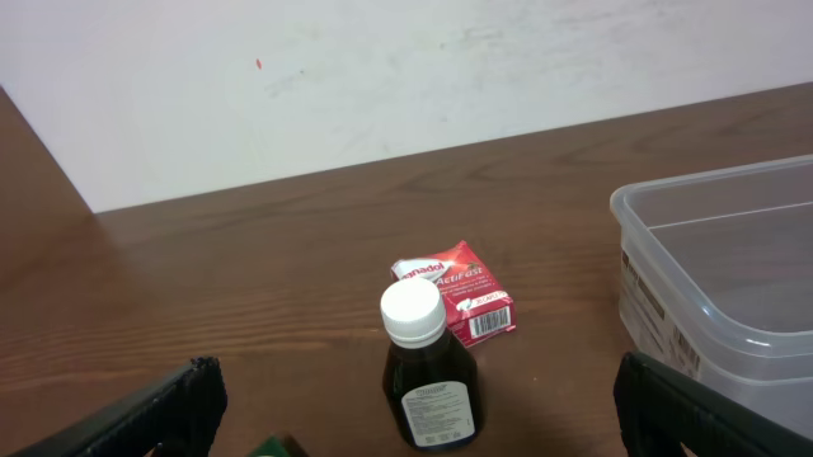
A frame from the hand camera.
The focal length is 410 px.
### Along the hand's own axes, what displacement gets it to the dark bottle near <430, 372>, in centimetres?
1.1 centimetres right, 8.3 centimetres down, 8.3 centimetres forward

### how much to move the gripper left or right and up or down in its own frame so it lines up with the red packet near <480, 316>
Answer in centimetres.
5.1 centimetres right, 11.2 centimetres down

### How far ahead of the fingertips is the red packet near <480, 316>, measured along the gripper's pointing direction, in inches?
About 6.5 inches

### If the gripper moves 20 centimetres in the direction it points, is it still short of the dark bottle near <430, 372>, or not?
Nope

